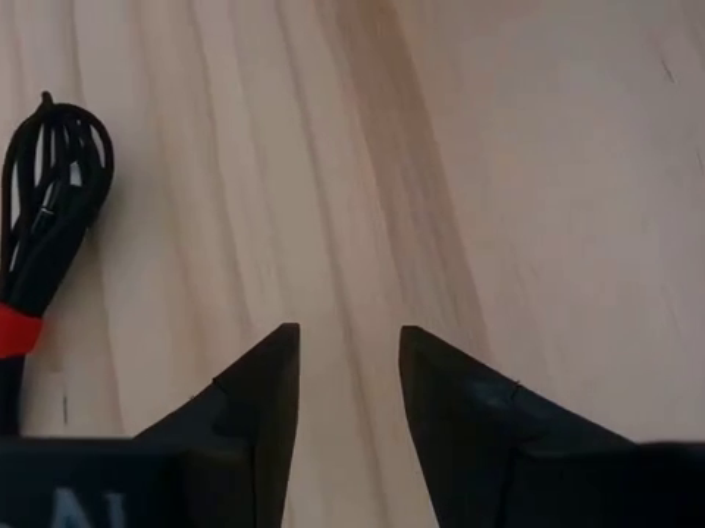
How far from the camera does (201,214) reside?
0.190m

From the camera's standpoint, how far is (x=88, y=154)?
0.172 m

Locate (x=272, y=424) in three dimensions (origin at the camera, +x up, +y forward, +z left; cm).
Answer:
(-2.3, 6.8, 1.2)

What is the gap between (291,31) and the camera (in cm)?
20.4

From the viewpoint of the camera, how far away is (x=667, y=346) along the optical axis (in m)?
0.182

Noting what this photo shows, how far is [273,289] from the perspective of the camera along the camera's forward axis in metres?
0.185

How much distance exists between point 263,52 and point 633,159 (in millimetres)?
157

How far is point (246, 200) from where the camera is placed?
0.191m

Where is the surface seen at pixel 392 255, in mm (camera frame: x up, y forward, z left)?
(3, 187, -15)

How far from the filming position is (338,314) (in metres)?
0.183

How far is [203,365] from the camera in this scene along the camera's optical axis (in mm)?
179

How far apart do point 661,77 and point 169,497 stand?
236 mm

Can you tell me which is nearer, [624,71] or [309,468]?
[309,468]

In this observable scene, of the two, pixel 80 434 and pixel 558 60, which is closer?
pixel 80 434

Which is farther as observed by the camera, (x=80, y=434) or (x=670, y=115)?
(x=670, y=115)

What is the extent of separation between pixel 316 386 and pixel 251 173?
0.292 ft
